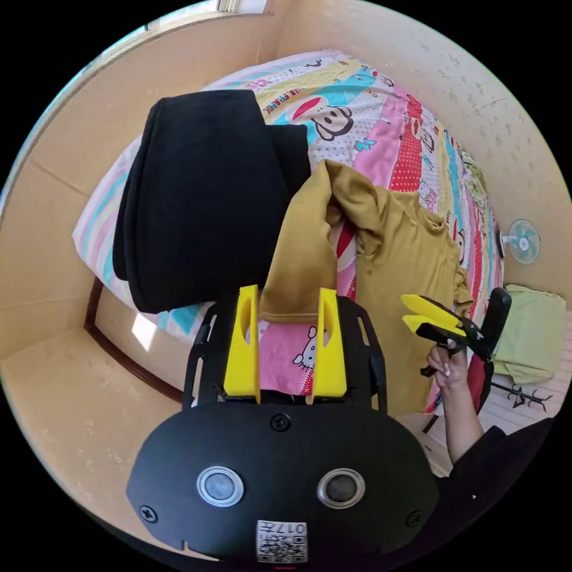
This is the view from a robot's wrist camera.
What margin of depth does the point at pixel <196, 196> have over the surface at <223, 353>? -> ~62mm
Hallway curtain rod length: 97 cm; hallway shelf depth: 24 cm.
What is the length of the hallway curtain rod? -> 97 cm
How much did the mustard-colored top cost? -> Can't tell from the photo.
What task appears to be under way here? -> Probably folding clothes.
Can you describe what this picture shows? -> A fisheye view over a gripper with yellow jaws shows a bed with a colorful cartoon-print cover, a mustard long-sleeved top and folded black fabric on it, and a hand holding a second yellow-jawed gripper at the right.
